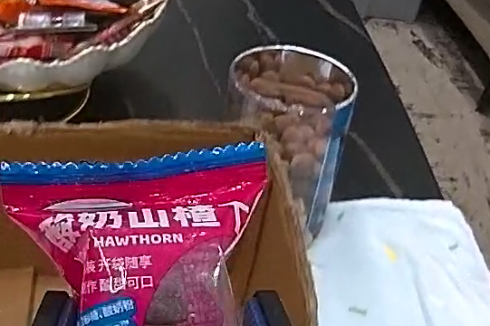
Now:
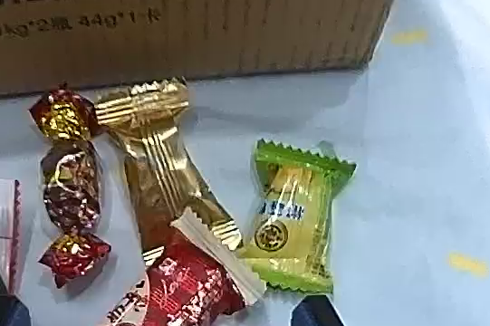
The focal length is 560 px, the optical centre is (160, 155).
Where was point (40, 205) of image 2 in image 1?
out of view
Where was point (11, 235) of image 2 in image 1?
out of view
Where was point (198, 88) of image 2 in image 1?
out of view
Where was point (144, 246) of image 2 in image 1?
out of view
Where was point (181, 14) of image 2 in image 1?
out of view
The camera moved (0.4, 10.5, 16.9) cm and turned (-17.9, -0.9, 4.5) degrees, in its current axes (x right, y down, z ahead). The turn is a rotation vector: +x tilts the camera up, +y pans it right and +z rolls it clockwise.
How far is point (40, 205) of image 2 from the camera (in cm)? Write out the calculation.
Same point in image 1: out of view, so can't triangulate
Depth ≈ 17.3 cm
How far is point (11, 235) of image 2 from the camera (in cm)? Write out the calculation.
Same point in image 1: out of view, so can't triangulate
Depth ≈ 16.1 cm
